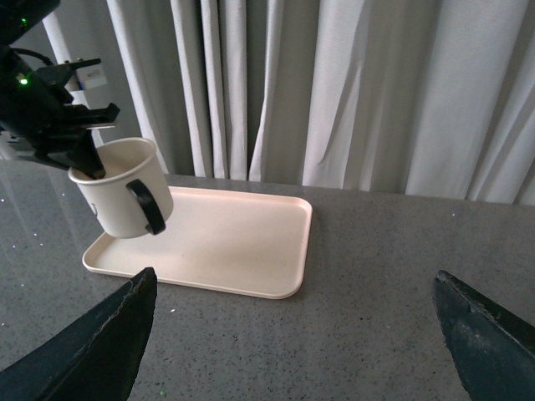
From the fingertips, the distance to the tray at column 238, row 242 comes to 0.403 m.
Along the gripper's pointing direction, the mug lies ahead of the fingertips by 0.221 m.
The side offset from the fingertips to the mug works out to 0.149 m to the left.
